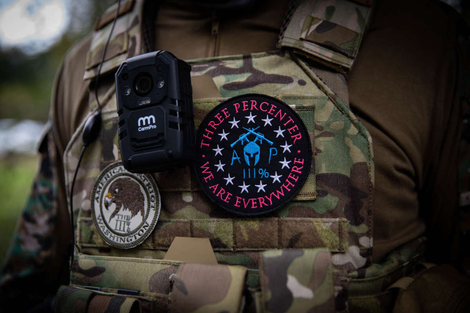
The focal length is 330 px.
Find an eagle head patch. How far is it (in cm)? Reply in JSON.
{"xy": [124, 206], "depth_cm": 27.8}
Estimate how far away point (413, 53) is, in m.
0.296
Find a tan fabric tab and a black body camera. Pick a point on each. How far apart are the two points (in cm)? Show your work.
Tan fabric tab: pixel (191, 250), depth ≈ 26.2 cm
Black body camera: pixel (155, 113), depth ≈ 24.7 cm
Offset across the image ≈ 10.9 cm
Depth offset = 26.2 - 24.7 = 1.5 cm
Distance = √(offset across the image² + depth offset²) = √(10.9² + 1.5²) = 11.0 cm
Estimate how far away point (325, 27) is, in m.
0.273
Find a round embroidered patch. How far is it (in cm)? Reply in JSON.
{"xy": [252, 154], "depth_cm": 25.3}
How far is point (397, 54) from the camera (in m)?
0.295
